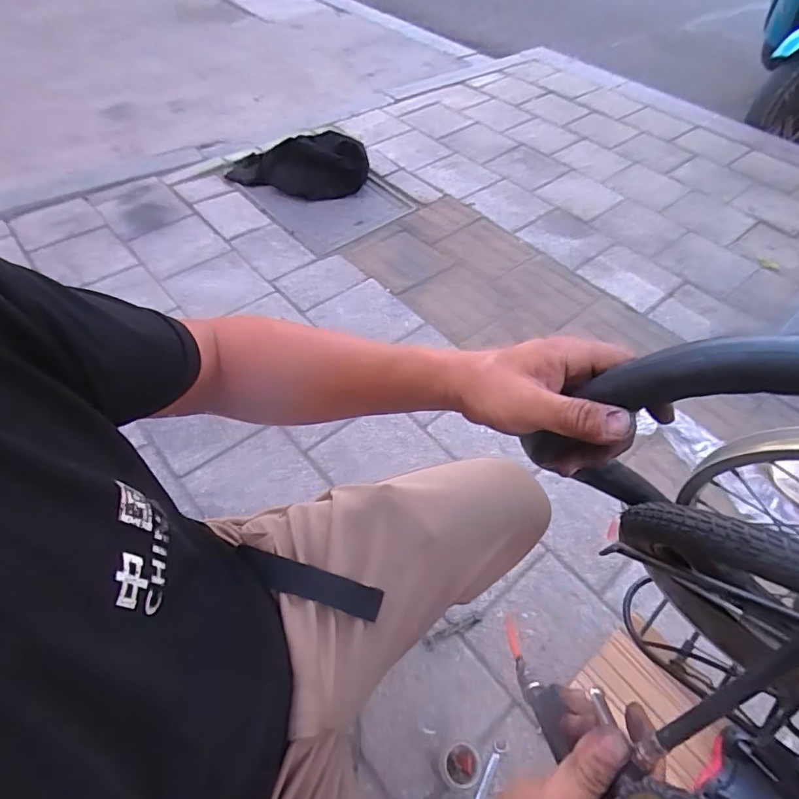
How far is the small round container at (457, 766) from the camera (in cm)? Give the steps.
Opposite edges: (459, 742), (459, 790)
Real size ≈ 7.3 cm
Apparent size = 790 - 742 = 48 px
Focal length ≈ 490 px
Depth = focal length × real size / apparent size = 490 × 7.3 / 48 = 74.5 cm
